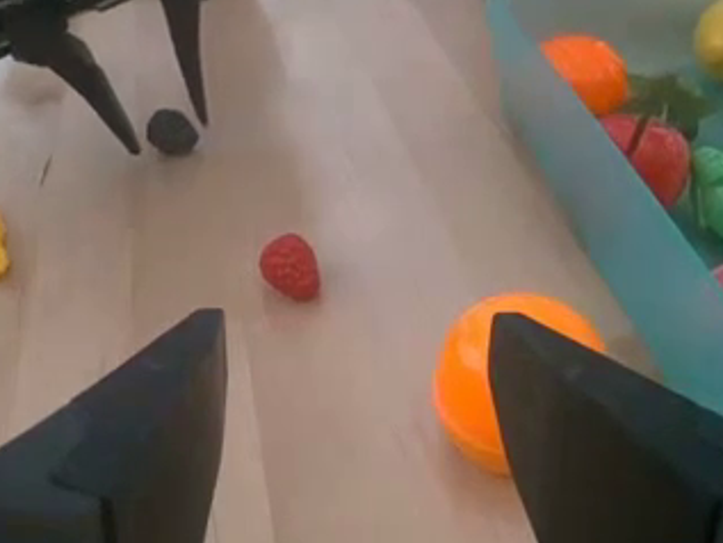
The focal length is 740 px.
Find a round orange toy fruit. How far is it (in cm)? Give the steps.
Location: (589, 65)
Edge pixels: (563, 36), (624, 104)
Apparent span = sqrt((624 - 563)^2 + (104 - 36)^2) = 91 px
Actual span ≈ 4.4 cm
Distance from the camera = focal length * actual span / apparent span = 740 * 4.4 / 91 = 35.8 cm
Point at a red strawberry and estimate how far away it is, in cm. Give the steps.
Location: (286, 263)
Edge pixels: (269, 244), (319, 294)
Apparent span = sqrt((319 - 269)^2 + (294 - 244)^2) = 71 px
Actual span ≈ 2.9 cm
Distance from the camera = focal length * actual span / apparent span = 740 * 2.9 / 71 = 30.2 cm
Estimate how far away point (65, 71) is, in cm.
37.9
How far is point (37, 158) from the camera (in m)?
0.43
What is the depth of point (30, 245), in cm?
36.7
